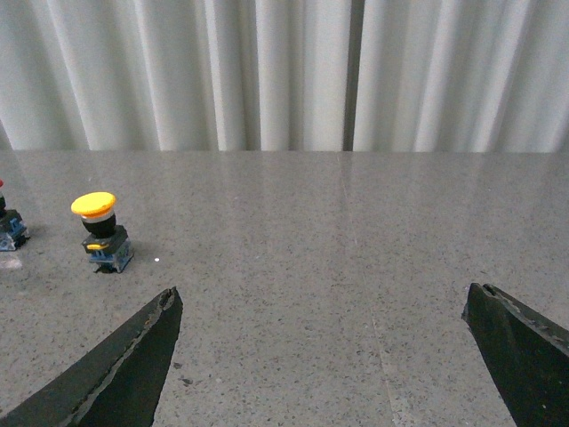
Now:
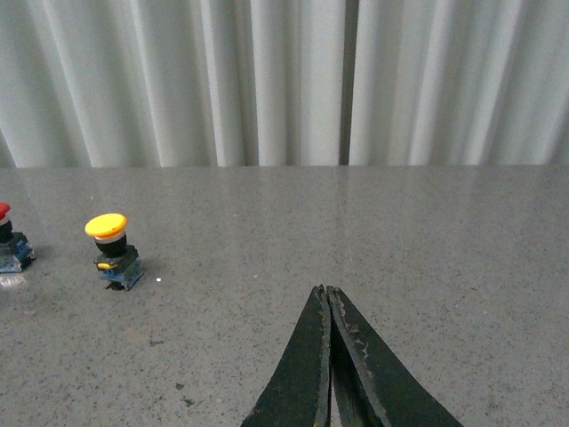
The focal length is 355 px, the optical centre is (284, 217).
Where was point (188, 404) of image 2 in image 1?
[187, 383]
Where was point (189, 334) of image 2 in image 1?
[188, 314]
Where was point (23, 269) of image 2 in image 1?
[17, 248]
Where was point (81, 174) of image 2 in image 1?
[79, 157]
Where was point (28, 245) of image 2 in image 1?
[23, 223]
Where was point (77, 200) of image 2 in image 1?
[74, 182]
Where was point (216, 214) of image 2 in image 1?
[217, 197]
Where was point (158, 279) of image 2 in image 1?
[157, 259]
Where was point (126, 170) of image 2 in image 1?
[125, 153]
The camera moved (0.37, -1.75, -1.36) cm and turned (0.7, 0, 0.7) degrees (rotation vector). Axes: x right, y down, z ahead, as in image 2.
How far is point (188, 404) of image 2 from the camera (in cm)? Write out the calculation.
Match in image 1: (187, 383)
Lens distortion: small
With the camera's turn undone = (187, 383) rotated by (-0.7, 0, -0.7) degrees = (189, 389)
Parallax in y = 389 − 404 = -15 px
Pixels from centre = 389 − 217 = 172 px
Depth = (focal length × move down − pixels from centre × move ahead) / parallax = (355 × (-1.75) − 172 × (-1.36)) / (-15) = (-621.25 − (-233.92)) / (-15) = -387.33 / (-15) = 25.8 cm
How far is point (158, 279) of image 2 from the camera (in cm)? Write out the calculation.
Match in image 1: (157, 259)
Lens distortion: small
With the camera's turn undone = (157, 259) rotated by (-0.7, 0, -0.7) degrees = (157, 265)
Parallax in y = 265 − 279 = -14 px
Pixels from centre = 265 − 217 = 48 px
Depth = (focal length × move down − pixels from centre × move ahead) / parallax = (355 × (-1.75) − 48 × (-1.36)) / (-14) = (-621.25 − (-65.28)) / (-14) = -555.97 / (-14) = 39.7 cm
